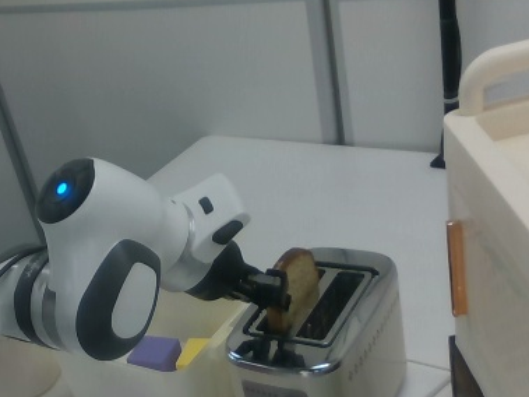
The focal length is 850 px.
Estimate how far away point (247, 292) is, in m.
0.939
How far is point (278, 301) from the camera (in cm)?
94.8
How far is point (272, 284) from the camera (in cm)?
90.9
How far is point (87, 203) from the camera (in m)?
0.735
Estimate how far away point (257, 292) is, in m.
0.955
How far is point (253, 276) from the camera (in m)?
0.915
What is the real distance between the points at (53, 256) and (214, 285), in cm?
19.6
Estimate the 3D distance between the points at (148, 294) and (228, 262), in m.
0.137
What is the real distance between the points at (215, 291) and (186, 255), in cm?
8.1
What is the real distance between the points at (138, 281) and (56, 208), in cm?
9.7
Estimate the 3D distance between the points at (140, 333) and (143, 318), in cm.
1.5
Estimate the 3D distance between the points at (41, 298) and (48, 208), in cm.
8.4
